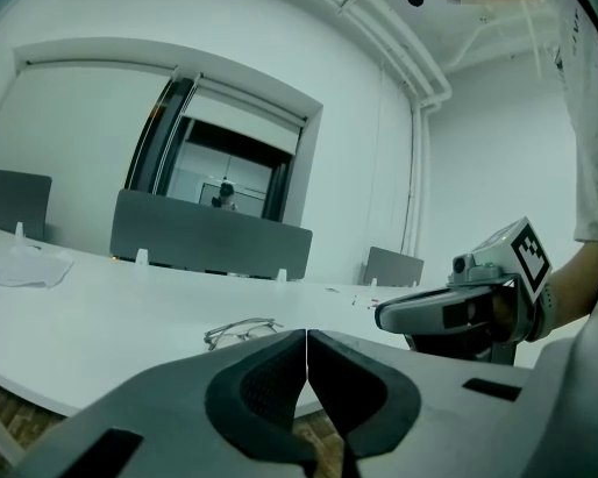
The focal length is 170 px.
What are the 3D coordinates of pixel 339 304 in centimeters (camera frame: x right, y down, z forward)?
(15.0, 24.6, 62.4)

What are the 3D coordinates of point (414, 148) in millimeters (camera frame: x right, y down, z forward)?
(1189, -958, 1510)

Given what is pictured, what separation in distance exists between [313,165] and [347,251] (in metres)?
0.573

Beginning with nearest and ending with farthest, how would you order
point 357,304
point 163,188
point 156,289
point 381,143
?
point 156,289
point 357,304
point 163,188
point 381,143

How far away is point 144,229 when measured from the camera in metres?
0.530

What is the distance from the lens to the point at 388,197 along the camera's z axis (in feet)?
4.372

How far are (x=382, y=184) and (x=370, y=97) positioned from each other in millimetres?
777

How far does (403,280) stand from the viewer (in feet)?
4.094

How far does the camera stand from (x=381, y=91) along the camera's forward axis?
4.167 ft

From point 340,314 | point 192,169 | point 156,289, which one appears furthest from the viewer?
point 192,169

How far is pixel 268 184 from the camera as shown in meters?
1.336

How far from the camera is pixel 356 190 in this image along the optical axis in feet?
3.694

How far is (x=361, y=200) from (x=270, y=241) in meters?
0.734

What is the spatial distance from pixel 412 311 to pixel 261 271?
68.8 cm

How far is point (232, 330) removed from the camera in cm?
30.5

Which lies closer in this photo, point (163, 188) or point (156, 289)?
point (156, 289)

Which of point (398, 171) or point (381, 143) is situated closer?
point (381, 143)

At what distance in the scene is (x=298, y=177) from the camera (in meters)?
1.042

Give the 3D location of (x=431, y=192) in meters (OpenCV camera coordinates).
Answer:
(1.328, -0.484, 1.491)

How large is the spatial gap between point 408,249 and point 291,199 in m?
1.161

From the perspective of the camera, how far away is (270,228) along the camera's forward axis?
755 millimetres

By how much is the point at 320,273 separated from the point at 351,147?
2.839ft

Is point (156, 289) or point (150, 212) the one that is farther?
point (150, 212)
